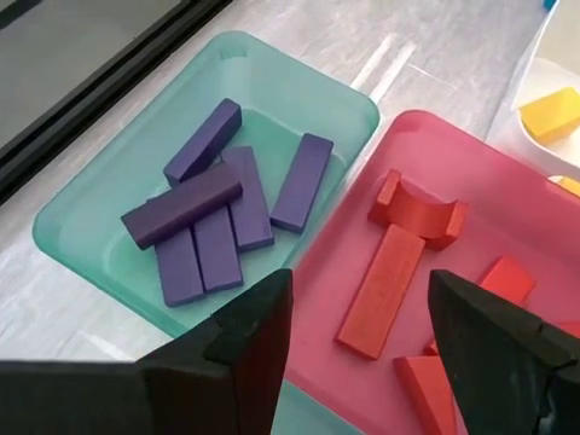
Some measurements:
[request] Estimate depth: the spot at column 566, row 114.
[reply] 29.5 cm.
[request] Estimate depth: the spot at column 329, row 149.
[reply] 29.4 cm.
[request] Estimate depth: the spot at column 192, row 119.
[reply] 28.1 cm.
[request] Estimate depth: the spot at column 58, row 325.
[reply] 26.0 cm.
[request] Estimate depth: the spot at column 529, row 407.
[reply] 5.9 cm.
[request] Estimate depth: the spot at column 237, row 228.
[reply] 26.7 cm.
